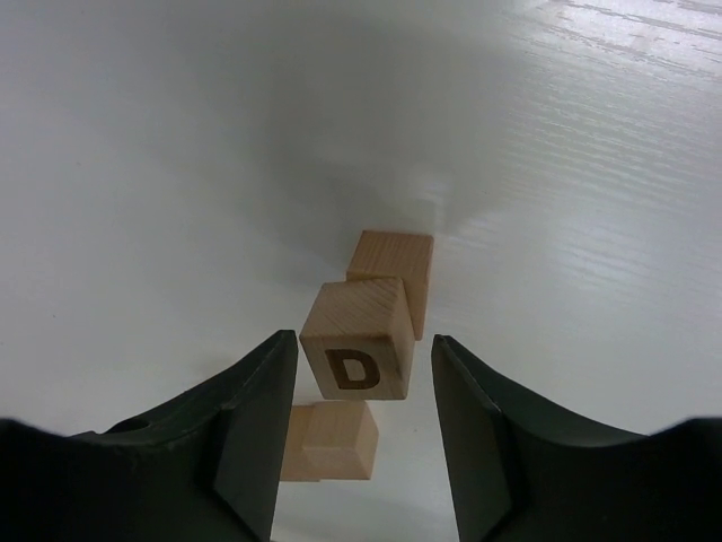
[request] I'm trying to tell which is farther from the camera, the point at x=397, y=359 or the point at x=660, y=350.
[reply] The point at x=660, y=350.
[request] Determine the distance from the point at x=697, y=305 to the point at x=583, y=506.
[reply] 16cm.
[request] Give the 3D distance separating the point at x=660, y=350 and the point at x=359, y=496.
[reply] 21cm.
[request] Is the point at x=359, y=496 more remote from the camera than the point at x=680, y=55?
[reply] Yep.
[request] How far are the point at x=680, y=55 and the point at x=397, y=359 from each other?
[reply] 12cm.
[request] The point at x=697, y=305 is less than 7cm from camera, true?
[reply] Nope.
